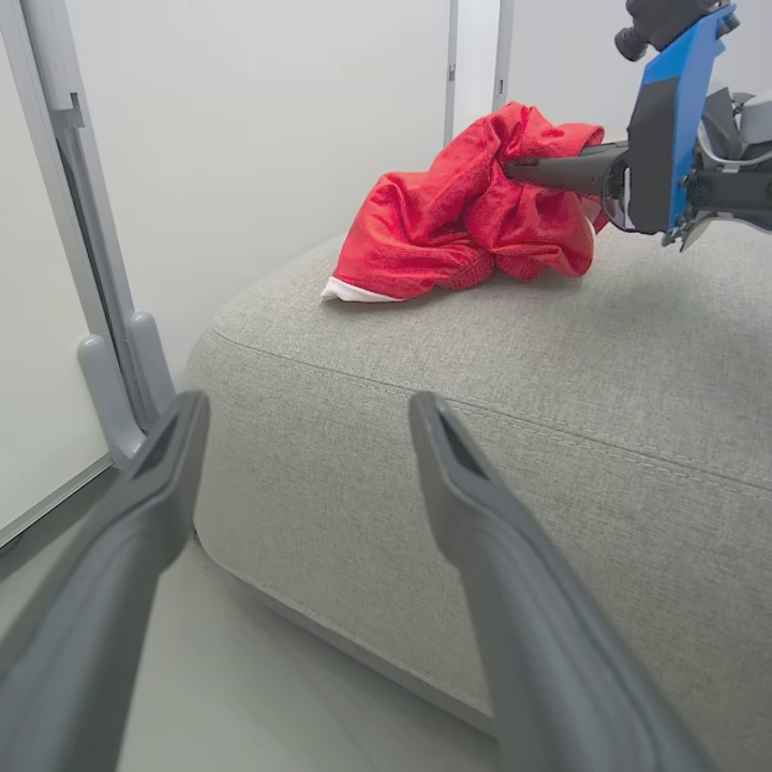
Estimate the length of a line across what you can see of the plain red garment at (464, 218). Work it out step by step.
Actual span: about 9.8 cm
Edges: (454, 139), (474, 286)
Span in the image = sqrt((474 - 454)^2 + (286 - 139)^2) = 148 px
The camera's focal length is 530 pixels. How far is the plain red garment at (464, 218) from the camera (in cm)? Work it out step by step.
Depth = focal length * actual span / span in the image = 530 * 9.8 / 148 = 35.1 cm
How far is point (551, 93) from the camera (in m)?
1.08
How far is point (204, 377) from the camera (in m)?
0.41
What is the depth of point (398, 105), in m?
1.13
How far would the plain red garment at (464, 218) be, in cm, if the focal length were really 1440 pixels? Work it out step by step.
Depth = focal length * actual span / span in the image = 1440 * 9.8 / 148 = 95.4 cm
